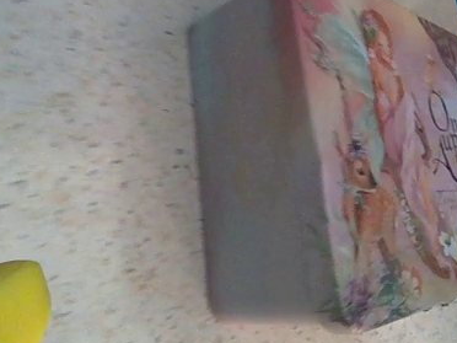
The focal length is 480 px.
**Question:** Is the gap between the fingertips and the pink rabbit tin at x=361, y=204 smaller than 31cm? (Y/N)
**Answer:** Y

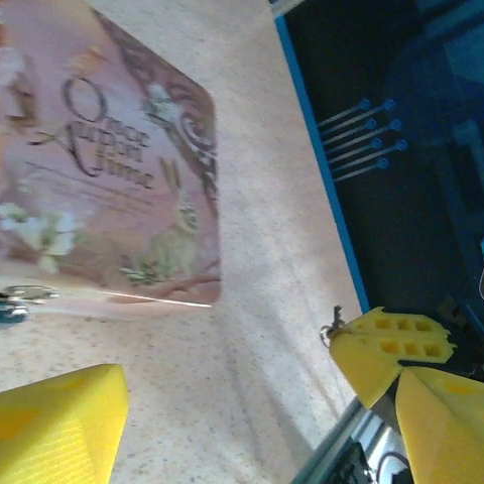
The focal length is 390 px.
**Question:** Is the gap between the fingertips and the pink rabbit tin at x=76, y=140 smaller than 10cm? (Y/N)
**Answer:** N

